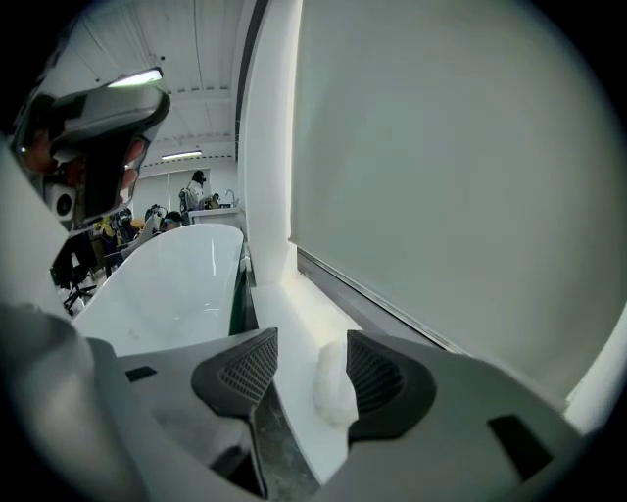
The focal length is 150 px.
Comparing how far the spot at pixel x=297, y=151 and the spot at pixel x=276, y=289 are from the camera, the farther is the spot at pixel x=276, y=289.
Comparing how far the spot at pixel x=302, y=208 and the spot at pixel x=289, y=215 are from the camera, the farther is the spot at pixel x=289, y=215.
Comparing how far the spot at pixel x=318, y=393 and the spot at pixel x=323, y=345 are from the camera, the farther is the spot at pixel x=323, y=345.
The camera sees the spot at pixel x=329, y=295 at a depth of 52.6 cm.
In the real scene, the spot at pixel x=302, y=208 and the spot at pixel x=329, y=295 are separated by 32.3 cm, point to point.
